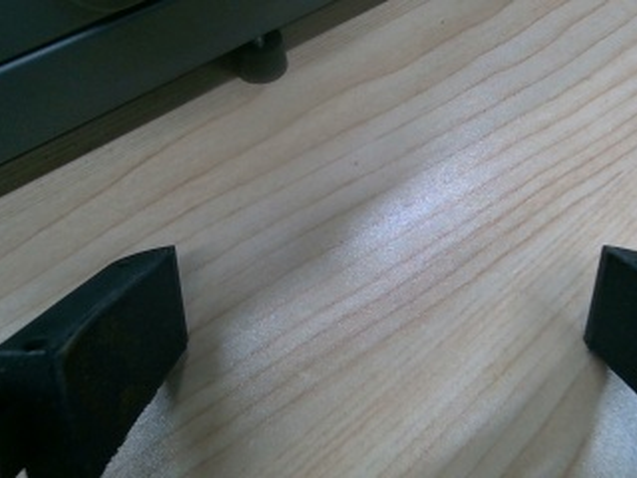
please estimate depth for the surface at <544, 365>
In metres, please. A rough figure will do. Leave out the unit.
0.06
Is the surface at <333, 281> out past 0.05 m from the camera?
Yes.
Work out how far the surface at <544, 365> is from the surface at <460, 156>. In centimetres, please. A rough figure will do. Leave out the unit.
4
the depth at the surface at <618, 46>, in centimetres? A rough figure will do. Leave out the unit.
10
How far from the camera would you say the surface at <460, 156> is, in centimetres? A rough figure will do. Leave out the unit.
8
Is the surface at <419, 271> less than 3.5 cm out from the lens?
No.
